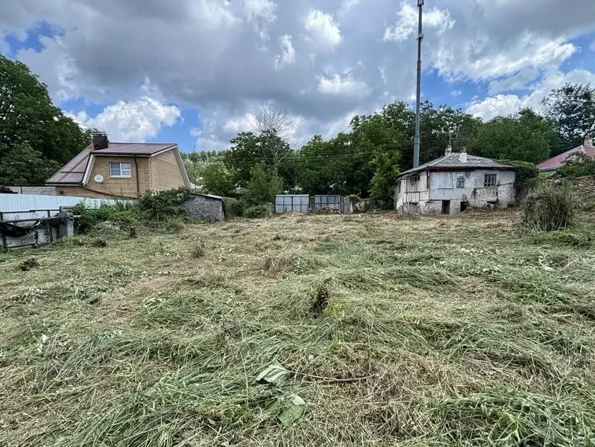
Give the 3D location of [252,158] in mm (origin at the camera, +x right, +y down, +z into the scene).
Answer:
(-4471, -6527, 31547)

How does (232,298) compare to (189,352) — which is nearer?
(189,352)

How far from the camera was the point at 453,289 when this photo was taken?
410cm

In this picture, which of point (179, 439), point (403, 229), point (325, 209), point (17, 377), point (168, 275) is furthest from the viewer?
point (325, 209)

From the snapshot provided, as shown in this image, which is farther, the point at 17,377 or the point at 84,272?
the point at 84,272

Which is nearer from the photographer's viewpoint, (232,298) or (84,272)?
(232,298)

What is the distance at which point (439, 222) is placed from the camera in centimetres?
1411

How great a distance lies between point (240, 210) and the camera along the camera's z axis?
23040mm

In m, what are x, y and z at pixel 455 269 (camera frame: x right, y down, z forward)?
(2.60, 0.76, 4.80)

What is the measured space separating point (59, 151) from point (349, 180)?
26.2 m

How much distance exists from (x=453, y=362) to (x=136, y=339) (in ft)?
9.59

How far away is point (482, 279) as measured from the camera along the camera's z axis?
436cm

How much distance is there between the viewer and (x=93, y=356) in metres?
2.81

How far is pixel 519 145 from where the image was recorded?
89.1 ft

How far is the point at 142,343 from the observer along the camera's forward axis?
2.95m

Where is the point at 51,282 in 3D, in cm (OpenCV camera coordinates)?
(-405, 99, 524)

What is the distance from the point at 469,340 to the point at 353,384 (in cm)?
125

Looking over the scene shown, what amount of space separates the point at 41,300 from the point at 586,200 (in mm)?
19479

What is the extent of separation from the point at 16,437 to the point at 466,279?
4.90m

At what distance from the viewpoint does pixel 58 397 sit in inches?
90.8

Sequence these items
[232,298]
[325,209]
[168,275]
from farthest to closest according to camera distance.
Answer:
[325,209] > [168,275] > [232,298]

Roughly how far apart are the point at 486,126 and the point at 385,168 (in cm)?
1342

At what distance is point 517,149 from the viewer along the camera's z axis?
2713cm
